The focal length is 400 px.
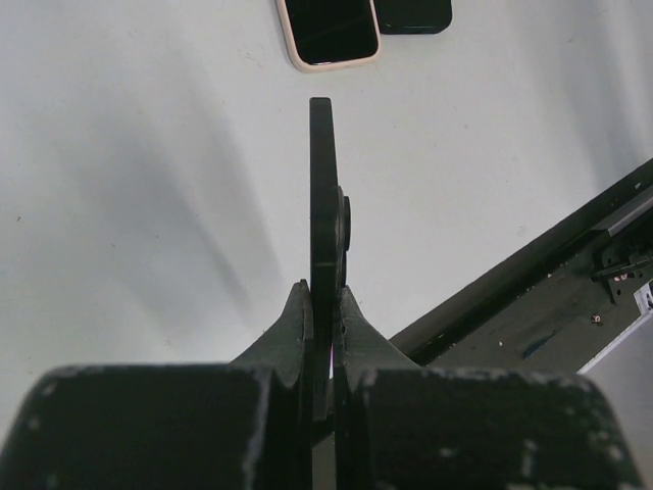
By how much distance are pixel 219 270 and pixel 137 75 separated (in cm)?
14.4

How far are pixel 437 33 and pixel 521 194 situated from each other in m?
0.174

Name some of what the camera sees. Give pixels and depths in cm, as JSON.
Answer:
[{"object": "black phone", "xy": [323, 235], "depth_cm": 10.4}, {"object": "pink-rimmed phone", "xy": [327, 31], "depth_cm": 30.3}]

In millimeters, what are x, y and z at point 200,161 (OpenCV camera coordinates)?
(-93, -62, 285)

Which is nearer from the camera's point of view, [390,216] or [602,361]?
[390,216]

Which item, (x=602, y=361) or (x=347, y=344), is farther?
(x=602, y=361)

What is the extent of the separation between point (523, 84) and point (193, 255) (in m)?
0.348

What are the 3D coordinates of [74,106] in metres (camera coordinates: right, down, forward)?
(-0.165, -0.091, 0.255)

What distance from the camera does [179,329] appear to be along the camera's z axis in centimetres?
28.7

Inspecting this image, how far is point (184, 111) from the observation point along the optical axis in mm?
279

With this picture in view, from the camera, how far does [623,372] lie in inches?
18.23

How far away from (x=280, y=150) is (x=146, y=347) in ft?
0.568

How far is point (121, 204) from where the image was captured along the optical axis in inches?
10.56

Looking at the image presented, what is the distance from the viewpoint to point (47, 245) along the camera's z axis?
254 mm

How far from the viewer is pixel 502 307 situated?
15.56 inches

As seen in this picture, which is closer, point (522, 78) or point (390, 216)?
point (390, 216)

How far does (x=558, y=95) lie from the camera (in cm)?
40.6

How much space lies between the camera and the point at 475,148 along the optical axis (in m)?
0.372
